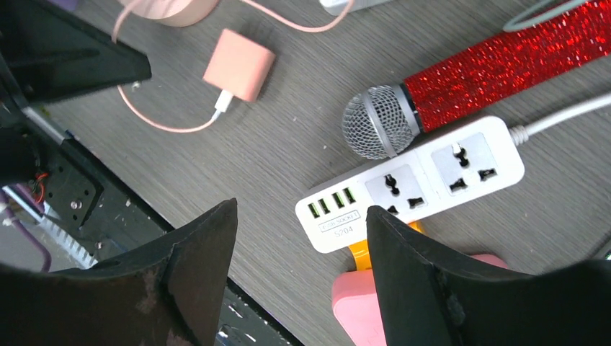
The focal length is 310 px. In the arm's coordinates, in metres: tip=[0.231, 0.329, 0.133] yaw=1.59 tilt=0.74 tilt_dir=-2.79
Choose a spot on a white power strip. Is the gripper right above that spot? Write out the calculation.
White power strip: pixel (425, 176)
Going straight down, the gripper lands at: (345, 168)
Error right in the image: about 0.062 m
Error up in the image: about 0.002 m
Image right, in the arm's axes = (cos(yaw), sin(yaw)) = (cos(1.59), sin(1.59)) = (-0.019, 1.000)
Image up, in the arm's axes = (-sin(yaw), cos(yaw)) = (-1.000, -0.019)
Move = error right * image right + error up * image up = 0.062 * (-0.019, 1.000) + 0.002 * (-1.000, -0.019) = (-0.003, 0.062) m
Goal = tip + move = (0.231, 0.329) + (-0.003, 0.062) = (0.228, 0.391) m
Distance to move = sqrt((-0.003)^2 + 0.062^2) = 0.062 m
Lined up (within 0.02 m)? 0.062 >= 0.02, so no
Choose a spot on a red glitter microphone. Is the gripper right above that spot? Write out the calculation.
Red glitter microphone: pixel (468, 76)
Going straight down, the gripper lands at: (345, 168)
Error right in the image: about 0.081 m
Error up in the image: about 0.067 m
Image right, in the arm's axes = (cos(yaw), sin(yaw)) = (cos(1.59), sin(1.59)) = (-0.019, 1.000)
Image up, in the arm's axes = (-sin(yaw), cos(yaw)) = (-1.000, -0.019)
Move = error right * image right + error up * image up = 0.081 * (-0.019, 1.000) + 0.067 * (-1.000, -0.019) = (-0.069, 0.080) m
Goal = tip + move = (0.231, 0.329) + (-0.069, 0.080) = (0.162, 0.409) m
Distance to move = sqrt((-0.069)^2 + 0.080^2) = 0.106 m
Lined up (within 0.02 m)? 0.106 >= 0.02, so no
